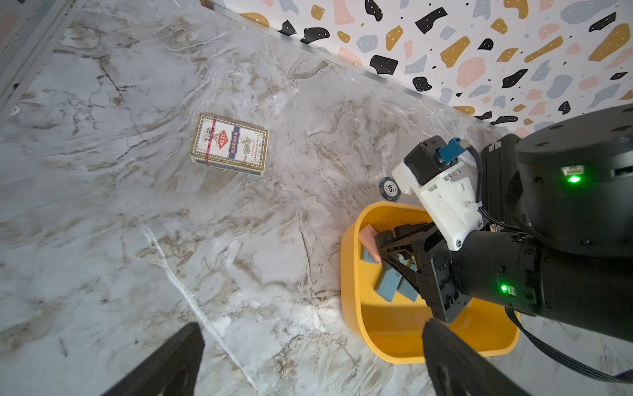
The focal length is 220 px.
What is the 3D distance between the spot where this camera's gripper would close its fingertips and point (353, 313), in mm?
156

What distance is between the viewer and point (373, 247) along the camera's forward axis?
300 millimetres

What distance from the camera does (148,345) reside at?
0.711 feet

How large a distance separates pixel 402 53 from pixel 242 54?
30.3 cm

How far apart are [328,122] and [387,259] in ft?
0.726

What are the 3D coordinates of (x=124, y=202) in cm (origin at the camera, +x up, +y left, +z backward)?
(0.4, 20.7, -24.4)

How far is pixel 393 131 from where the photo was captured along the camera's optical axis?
41.2cm

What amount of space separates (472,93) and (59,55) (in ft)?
2.293

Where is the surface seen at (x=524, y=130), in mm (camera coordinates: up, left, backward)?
(182, -543, -569)

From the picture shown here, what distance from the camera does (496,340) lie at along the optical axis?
0.947ft

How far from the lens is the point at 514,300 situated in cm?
16.3

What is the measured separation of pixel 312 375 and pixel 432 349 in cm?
21.8

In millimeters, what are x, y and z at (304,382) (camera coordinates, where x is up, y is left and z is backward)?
(-186, 9, -250)

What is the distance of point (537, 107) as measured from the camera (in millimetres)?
507

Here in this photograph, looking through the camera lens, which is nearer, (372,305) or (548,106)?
(372,305)

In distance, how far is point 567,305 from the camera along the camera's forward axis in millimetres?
138

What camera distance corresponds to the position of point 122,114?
270mm

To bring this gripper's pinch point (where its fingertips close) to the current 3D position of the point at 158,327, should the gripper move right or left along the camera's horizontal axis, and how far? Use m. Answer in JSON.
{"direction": "left", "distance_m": 0.156}

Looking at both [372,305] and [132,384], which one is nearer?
[132,384]

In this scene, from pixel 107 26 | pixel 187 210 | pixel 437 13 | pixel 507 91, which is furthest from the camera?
pixel 507 91

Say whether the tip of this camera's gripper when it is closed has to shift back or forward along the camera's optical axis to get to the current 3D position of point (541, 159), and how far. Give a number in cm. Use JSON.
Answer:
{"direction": "forward", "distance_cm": 2.7}

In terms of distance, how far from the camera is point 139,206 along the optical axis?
0.248m

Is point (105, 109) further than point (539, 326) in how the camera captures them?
No

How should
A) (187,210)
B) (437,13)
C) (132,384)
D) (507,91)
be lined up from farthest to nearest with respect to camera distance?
(507,91), (437,13), (187,210), (132,384)

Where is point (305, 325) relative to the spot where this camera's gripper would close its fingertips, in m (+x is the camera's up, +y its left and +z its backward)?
(-0.084, 0.010, -0.172)

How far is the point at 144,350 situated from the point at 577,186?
34.3 centimetres

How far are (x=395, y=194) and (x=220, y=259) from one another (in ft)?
0.906
